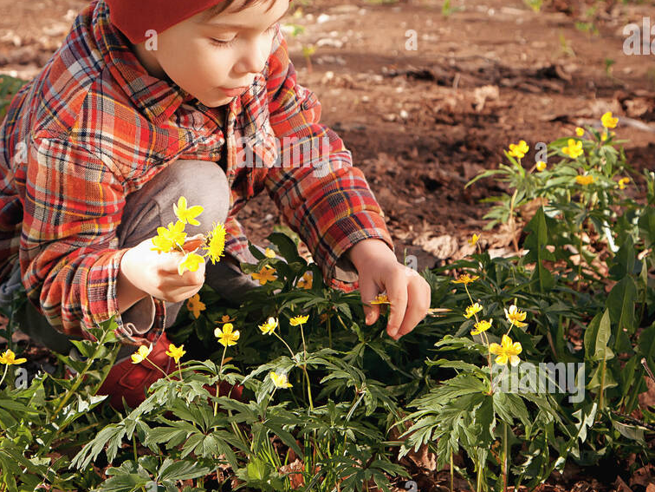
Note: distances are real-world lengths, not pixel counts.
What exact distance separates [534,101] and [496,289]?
249 cm

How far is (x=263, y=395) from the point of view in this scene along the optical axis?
220 centimetres

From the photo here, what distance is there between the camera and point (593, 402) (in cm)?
243

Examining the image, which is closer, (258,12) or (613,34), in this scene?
(258,12)

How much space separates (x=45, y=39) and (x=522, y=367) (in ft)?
13.8

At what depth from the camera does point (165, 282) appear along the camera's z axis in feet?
6.90

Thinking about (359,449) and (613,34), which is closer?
(359,449)

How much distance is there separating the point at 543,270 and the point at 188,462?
1081mm

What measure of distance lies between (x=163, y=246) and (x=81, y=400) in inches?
22.3

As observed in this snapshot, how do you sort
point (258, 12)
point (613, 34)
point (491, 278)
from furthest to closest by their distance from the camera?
point (613, 34) > point (491, 278) > point (258, 12)

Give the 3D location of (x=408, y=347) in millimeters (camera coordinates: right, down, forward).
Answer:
(206, 257, 2626)

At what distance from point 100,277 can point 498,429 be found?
3.14 feet

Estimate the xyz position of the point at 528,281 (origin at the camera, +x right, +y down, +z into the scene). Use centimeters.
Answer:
(54, 9, 277)

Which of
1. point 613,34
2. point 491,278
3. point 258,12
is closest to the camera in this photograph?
point 258,12

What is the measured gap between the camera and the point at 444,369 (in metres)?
2.66

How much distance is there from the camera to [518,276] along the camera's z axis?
2.84 m

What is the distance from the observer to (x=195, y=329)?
274cm

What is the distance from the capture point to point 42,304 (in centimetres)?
241

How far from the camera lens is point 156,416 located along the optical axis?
2.17 meters

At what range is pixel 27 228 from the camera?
2.41 metres

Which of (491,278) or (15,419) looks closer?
(15,419)

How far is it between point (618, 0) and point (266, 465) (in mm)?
5021

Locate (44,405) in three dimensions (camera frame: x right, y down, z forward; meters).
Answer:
(-0.66, 0.37, 2.36)
